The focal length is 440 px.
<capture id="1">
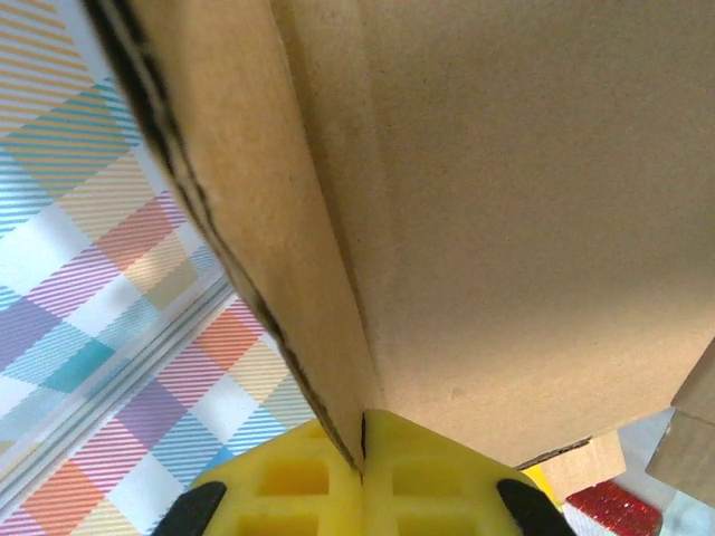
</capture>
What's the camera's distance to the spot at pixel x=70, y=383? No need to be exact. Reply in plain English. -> Looks like 65 cm.
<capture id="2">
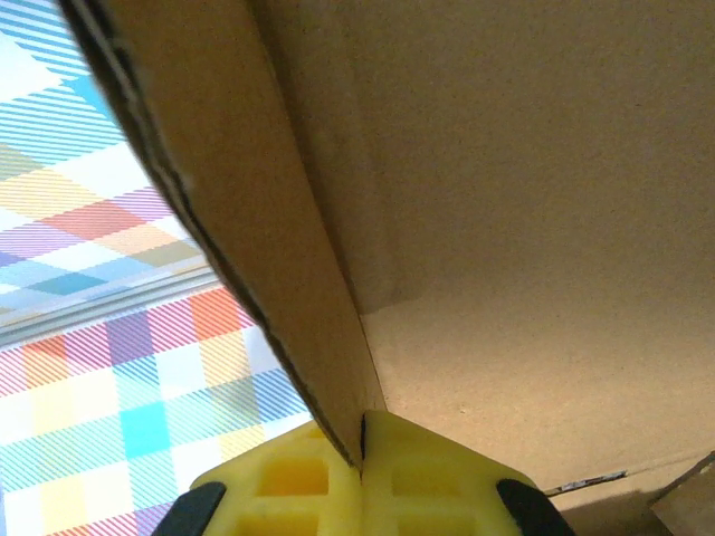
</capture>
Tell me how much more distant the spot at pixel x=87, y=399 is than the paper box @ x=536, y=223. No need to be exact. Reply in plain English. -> Something like 71 cm.
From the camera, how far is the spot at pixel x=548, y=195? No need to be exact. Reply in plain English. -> Roughly 10 cm.
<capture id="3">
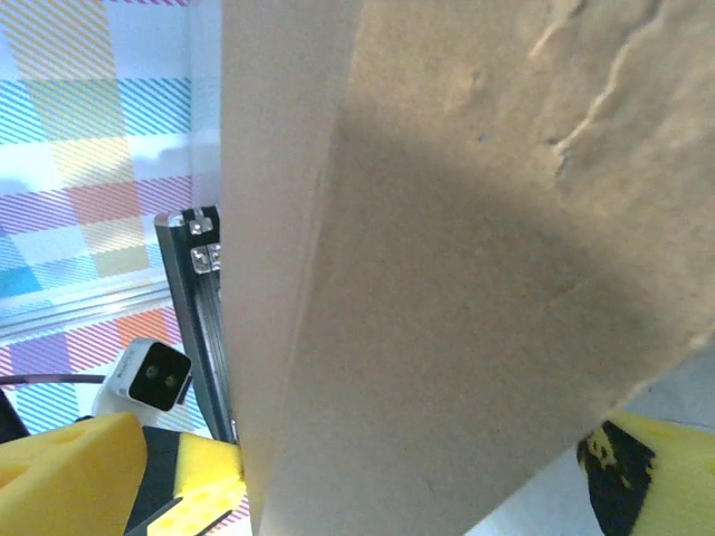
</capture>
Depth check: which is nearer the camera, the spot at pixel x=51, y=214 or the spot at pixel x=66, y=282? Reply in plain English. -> The nearer one is the spot at pixel x=51, y=214.
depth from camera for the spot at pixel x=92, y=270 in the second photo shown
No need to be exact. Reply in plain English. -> Somewhere near 69 cm.
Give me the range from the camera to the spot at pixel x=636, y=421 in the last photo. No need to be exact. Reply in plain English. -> Depth: 8 cm.
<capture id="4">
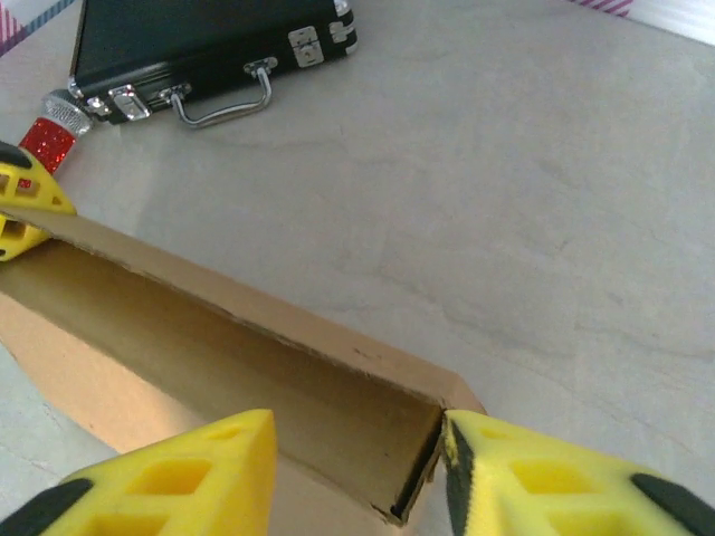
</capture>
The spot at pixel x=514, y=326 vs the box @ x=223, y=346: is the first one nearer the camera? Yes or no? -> no
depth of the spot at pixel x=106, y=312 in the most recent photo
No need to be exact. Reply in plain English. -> I'd say 20 cm.
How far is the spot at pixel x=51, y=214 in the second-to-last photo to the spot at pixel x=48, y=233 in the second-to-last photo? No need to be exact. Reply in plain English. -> approx 5 cm
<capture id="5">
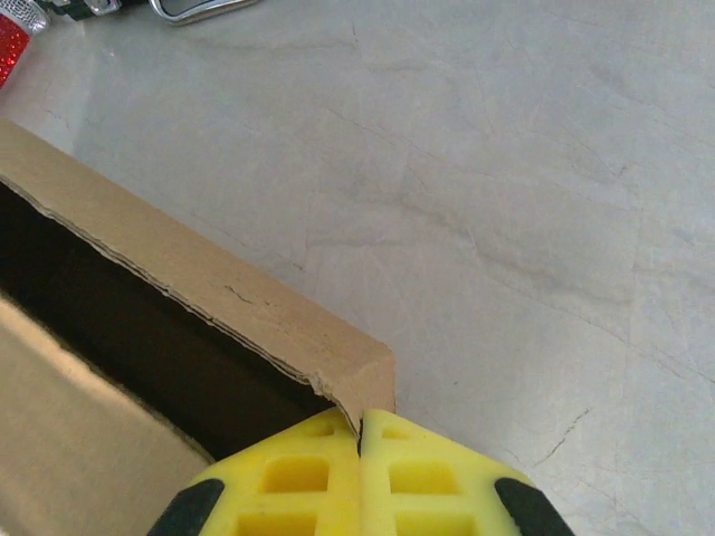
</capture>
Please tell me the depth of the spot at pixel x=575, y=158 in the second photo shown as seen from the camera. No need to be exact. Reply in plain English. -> About 10 cm.
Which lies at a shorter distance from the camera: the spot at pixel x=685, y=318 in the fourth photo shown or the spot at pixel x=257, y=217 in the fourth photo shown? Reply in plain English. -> That's the spot at pixel x=685, y=318 in the fourth photo shown.
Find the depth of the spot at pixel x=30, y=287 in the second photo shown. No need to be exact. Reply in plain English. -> Estimated at 69 cm.
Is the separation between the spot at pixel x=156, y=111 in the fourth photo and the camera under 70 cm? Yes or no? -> yes
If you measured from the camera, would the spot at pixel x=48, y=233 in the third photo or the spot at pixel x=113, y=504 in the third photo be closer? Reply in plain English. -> Looks like the spot at pixel x=113, y=504 in the third photo.
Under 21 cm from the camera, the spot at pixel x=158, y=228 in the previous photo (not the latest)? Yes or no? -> no
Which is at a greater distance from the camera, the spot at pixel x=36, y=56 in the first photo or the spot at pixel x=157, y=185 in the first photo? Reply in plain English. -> The spot at pixel x=157, y=185 in the first photo lies farther out.
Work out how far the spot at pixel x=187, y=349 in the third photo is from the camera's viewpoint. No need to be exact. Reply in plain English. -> The camera is 51 cm from the spot at pixel x=187, y=349 in the third photo.
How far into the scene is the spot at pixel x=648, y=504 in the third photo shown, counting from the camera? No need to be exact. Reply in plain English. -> 7 cm.
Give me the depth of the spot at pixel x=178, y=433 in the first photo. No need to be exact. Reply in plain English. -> Maybe 75 cm.
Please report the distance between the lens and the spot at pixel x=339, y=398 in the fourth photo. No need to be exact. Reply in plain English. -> Roughly 16 cm from the viewpoint.
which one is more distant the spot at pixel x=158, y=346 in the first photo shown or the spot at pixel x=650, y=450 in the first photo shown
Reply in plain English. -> Looks like the spot at pixel x=158, y=346 in the first photo shown.
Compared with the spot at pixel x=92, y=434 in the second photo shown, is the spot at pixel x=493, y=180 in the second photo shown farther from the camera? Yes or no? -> no
